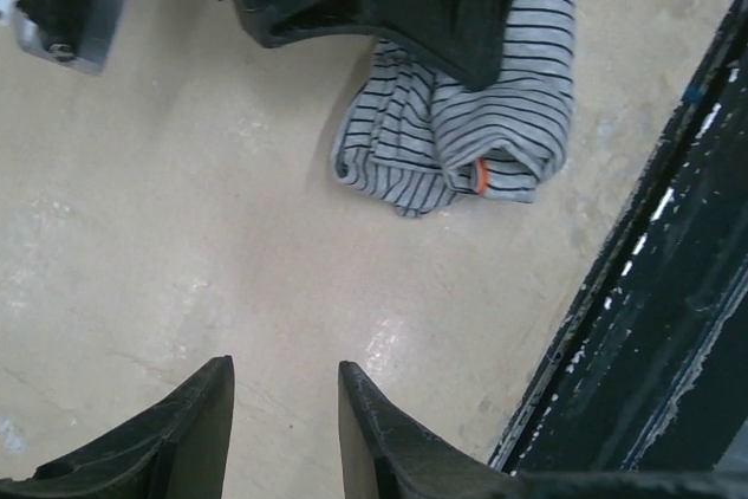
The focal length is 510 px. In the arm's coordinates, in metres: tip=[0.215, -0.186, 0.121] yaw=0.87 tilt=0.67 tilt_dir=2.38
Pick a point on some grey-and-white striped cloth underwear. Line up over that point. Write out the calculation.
Grey-and-white striped cloth underwear: at (437, 142)
Where the gripper would land: (284, 296)
Error right in the picture ≈ 0.067 m
Error up in the picture ≈ 0.073 m
Picture right, in the arm's axes = (cos(yaw), sin(yaw)) = (cos(0.87), sin(0.87)) = (0.645, 0.764)
Picture up, in the arm's axes = (-sin(yaw), cos(yaw)) = (-0.764, 0.645)
Move = error right * picture right + error up * picture up = 0.067 * (0.645, 0.764) + 0.073 * (-0.764, 0.645) = (-0.013, 0.098) m
New position = tip + move = (0.215, -0.186) + (-0.013, 0.098) = (0.202, -0.088) m
Length of the move = sqrt((-0.013)^2 + 0.098^2) = 0.099 m
Lined up already (within 0.02 m)? 0.099 >= 0.02, so no
